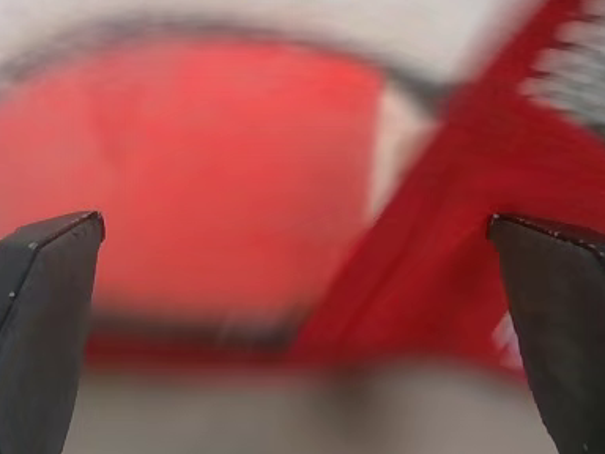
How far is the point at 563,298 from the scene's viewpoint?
0.088m

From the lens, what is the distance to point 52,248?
0.079 metres

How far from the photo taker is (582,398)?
0.272 ft

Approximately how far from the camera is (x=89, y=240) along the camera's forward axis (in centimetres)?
9.6

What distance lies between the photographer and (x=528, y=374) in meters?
0.098
